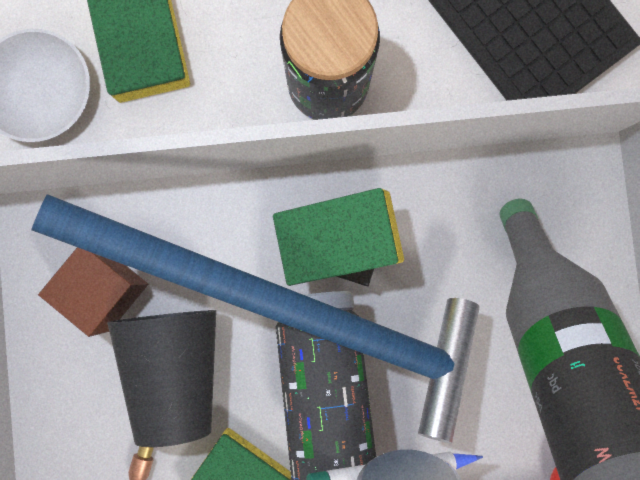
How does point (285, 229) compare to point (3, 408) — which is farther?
point (3, 408)

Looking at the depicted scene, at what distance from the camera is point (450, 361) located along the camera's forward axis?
50.2 centimetres

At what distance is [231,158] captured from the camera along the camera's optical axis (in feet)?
1.776

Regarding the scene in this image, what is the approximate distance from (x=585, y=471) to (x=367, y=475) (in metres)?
0.147

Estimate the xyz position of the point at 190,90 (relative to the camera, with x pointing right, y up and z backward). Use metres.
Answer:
(-0.121, 0.140, -0.606)

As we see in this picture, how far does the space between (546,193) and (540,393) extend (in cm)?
22.8

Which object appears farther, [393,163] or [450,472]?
[393,163]

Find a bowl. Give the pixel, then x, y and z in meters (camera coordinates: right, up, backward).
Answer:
(40, 85), at (-0.259, 0.143, -0.602)

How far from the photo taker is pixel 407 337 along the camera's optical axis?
0.494 m

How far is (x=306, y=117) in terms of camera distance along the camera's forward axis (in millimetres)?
604

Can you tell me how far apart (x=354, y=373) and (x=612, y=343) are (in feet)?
0.595

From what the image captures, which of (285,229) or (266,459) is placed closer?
(285,229)

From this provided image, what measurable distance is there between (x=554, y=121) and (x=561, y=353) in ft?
0.650

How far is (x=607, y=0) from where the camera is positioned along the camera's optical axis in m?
0.595

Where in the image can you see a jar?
(324, 398)

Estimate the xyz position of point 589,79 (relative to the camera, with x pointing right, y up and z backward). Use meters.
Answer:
(0.246, 0.146, -0.591)

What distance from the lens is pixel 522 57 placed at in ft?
1.934

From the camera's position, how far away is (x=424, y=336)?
589 millimetres

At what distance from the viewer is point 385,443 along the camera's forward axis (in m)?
0.584
